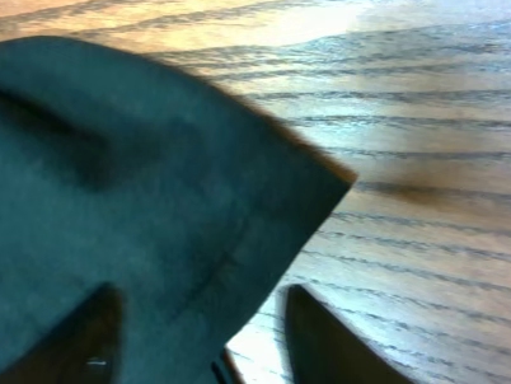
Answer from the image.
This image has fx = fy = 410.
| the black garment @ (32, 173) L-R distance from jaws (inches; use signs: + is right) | -2.6 |
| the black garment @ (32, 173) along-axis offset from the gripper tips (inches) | 2.9 |
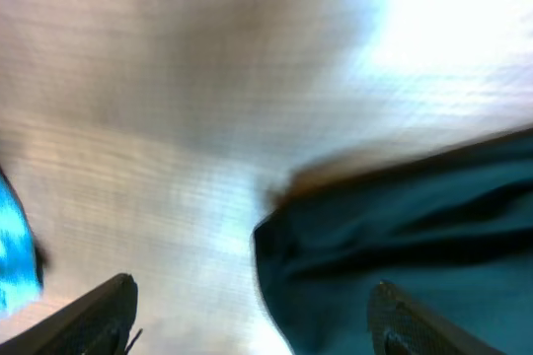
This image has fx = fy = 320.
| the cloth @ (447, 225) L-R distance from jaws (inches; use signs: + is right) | +4.2 |
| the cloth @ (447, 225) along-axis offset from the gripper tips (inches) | 2.9 |
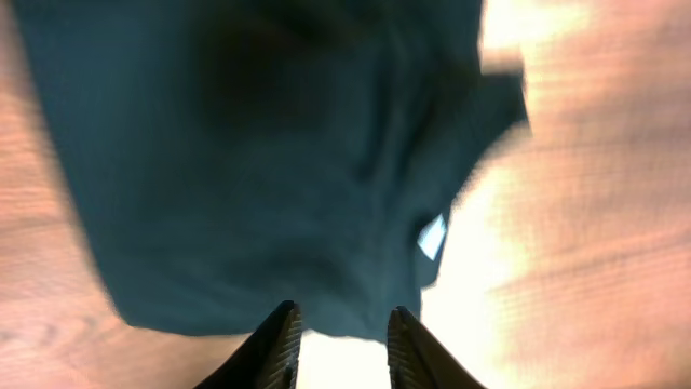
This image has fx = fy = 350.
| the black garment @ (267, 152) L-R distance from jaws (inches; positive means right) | -1.8 |
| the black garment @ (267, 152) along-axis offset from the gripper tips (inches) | 5.0 |
